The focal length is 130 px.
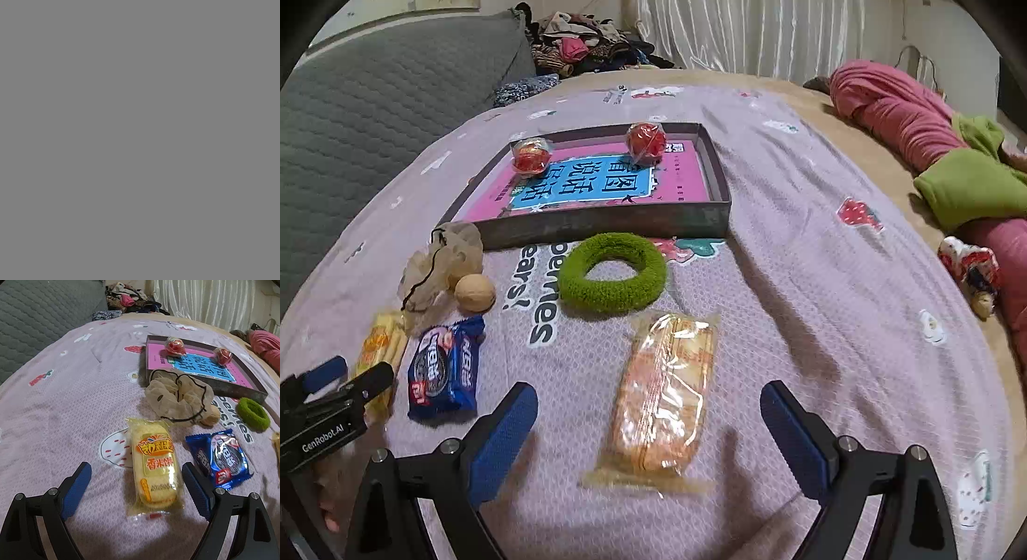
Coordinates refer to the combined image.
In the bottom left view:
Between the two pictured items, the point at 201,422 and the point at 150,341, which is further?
the point at 150,341

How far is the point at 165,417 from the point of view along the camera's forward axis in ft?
0.500

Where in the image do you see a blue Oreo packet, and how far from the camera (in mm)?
(219, 458), 119 mm

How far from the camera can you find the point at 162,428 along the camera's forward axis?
0.447 feet

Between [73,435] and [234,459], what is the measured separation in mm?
196

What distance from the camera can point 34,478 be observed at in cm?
10.8

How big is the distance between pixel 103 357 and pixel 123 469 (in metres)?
0.276

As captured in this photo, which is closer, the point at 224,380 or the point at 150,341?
the point at 224,380

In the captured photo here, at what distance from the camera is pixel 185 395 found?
161 millimetres

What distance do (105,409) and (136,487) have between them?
0.117 m

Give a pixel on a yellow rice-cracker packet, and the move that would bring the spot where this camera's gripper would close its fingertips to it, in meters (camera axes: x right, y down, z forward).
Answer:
(155, 469), offset (0.015, 0.000, -0.022)

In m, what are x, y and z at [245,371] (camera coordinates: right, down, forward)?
(0.322, -0.153, 0.293)

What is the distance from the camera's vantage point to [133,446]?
0.124 metres

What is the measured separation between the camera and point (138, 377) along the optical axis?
0.243m

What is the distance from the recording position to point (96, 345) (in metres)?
0.356

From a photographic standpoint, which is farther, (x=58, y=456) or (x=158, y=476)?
(x=58, y=456)

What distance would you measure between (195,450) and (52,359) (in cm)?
41.0

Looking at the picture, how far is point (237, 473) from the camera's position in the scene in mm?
108

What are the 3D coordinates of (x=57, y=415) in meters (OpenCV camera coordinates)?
(-0.122, -0.008, 0.171)
